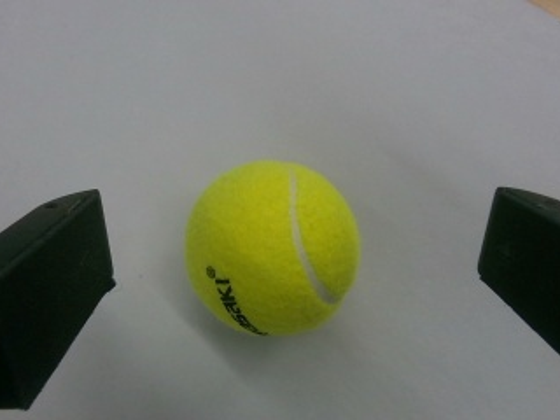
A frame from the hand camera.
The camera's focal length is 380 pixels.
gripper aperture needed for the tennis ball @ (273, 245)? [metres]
0.06 metres

